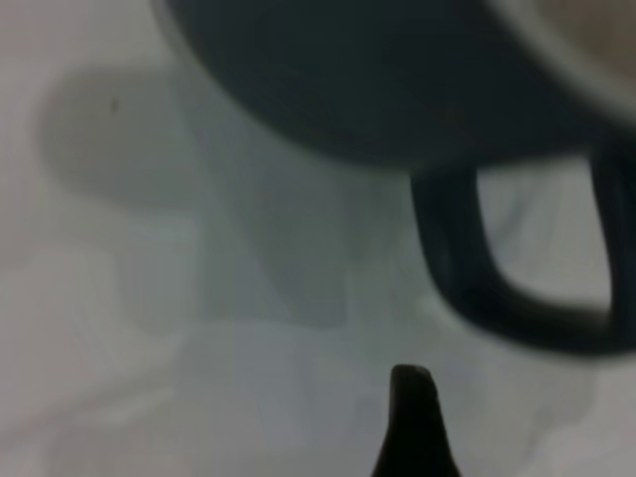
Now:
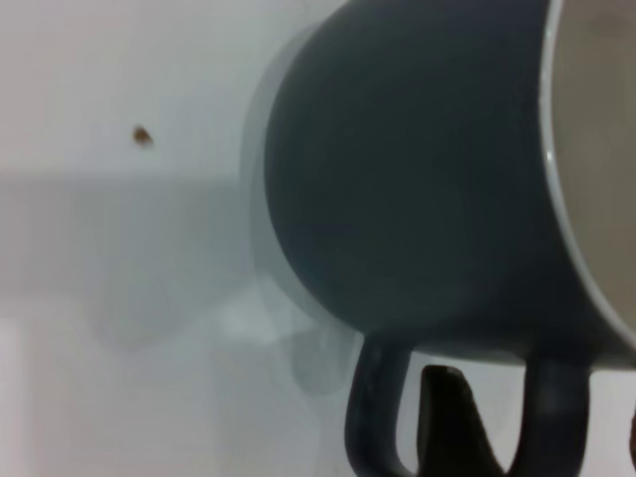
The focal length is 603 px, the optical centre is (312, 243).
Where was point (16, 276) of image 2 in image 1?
out of view
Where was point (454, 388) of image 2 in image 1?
on the gripper
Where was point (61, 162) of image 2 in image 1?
out of view
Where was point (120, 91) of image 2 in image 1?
out of view
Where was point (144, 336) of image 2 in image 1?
out of view
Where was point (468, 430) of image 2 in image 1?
on the gripper
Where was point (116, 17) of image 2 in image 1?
out of view
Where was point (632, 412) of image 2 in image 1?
out of view
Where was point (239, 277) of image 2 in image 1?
out of view
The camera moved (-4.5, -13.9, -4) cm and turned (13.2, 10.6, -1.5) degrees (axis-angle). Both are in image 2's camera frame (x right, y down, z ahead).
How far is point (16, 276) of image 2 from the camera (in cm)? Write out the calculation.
In image 1: out of view, so can't triangulate
Depth ≈ 14.0 cm
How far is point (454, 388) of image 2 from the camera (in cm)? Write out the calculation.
In image 1: it moves with the camera, so can't triangulate
Depth ≈ 11.2 cm
